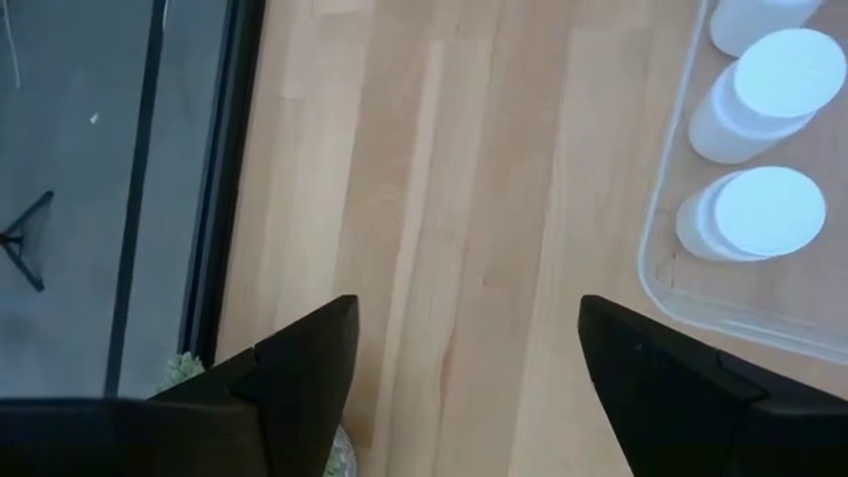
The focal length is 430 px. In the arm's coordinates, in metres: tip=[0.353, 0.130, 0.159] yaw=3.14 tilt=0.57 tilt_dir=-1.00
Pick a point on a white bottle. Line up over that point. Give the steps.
White bottle: pixel (782, 81)
Going straight down, the gripper lands at: (534, 304)
Error right in the picture ≈ 0.106 m
Error up in the picture ≈ 0.088 m
Picture right, in the arm's axes = (cos(yaw), sin(yaw)) = (cos(3.14), sin(3.14)) = (-1.000, 0.002)
Picture up, in the arm's axes = (-sin(yaw), cos(yaw)) = (-0.002, -1.000)
Move = error right × picture right + error up × picture up = 0.106 × (-1.000, 0.002) + 0.088 × (-0.002, -1.000) = (-0.106, -0.088) m
Target = tip + move = (0.353, 0.130) + (-0.106, -0.088) = (0.247, 0.042) m
Distance to move = √((-0.106)² + (-0.088)²) = 0.138 m
Already lined up (within 0.02 m)? 0.138 ≥ 0.02, so no
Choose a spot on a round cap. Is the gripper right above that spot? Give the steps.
Round cap: pixel (770, 211)
Going straight down, the gripper lands at: (534, 304)
Error right in the picture ≈ 0.097 m
Error up in the picture ≈ 0.037 m
Picture right, in the arm's axes = (cos(yaw), sin(yaw)) = (cos(3.14), sin(3.14)) = (-1.000, 0.002)
Picture up, in the arm's axes = (-sin(yaw), cos(yaw)) = (-0.002, -1.000)
Move = error right × picture right + error up × picture up = 0.097 × (-1.000, 0.002) + 0.037 × (-0.002, -1.000) = (-0.097, -0.037) m
Target = tip + move = (0.353, 0.130) + (-0.097, -0.037) = (0.256, 0.093) m
Distance to move = √((-0.097)² + (-0.037)²) = 0.104 m
Lined up (within 0.02 m)? 0.104 ≥ 0.02, so no
